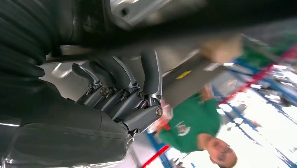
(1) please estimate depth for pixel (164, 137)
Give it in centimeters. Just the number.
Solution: 106.0
